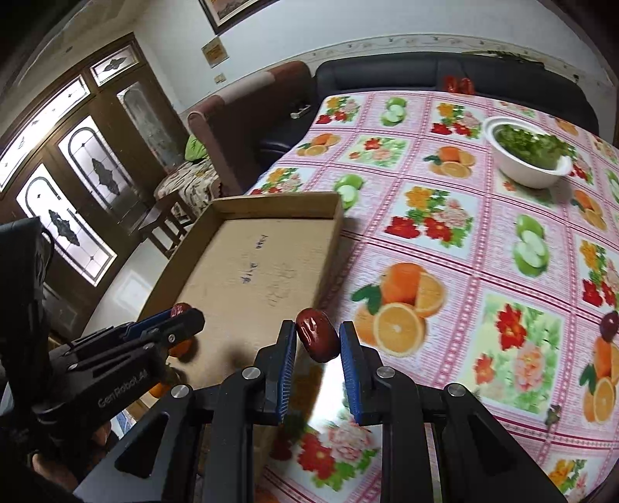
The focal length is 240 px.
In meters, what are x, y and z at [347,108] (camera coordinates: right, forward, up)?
(0.066, 0.420, 0.332)

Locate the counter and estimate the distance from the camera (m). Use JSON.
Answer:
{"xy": [465, 240], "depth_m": 0.210}

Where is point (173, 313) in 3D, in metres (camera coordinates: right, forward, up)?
(-0.116, 0.166, -0.038)

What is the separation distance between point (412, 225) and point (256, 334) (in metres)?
0.20

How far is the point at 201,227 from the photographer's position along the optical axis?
1.031ft

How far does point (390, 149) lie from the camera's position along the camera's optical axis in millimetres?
343

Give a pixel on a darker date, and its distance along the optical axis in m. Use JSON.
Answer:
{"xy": [318, 335], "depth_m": 0.115}

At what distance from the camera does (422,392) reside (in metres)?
0.07

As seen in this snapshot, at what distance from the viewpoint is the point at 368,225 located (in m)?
0.26

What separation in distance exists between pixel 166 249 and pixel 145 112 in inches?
80.11

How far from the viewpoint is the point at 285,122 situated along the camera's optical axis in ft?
4.29

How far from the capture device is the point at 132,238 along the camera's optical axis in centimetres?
233.2

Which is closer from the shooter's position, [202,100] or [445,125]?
[445,125]

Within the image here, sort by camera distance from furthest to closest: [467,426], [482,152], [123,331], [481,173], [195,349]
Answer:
[482,152] → [481,173] → [195,349] → [123,331] → [467,426]

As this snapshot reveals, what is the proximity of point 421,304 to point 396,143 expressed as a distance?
290 millimetres

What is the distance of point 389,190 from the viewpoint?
0.29 metres

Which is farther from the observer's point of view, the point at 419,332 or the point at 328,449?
the point at 419,332

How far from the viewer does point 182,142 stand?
2.56 m

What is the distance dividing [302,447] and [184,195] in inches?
80.76
